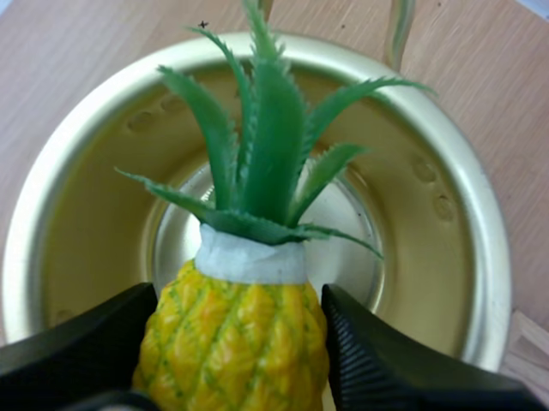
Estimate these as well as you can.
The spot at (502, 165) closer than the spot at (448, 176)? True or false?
False

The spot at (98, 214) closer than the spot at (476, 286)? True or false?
False

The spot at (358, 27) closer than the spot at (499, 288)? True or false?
False

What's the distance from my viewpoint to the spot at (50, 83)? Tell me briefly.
I'd say 21 cm.

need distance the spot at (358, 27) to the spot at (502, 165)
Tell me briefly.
Best guess: 12 cm.

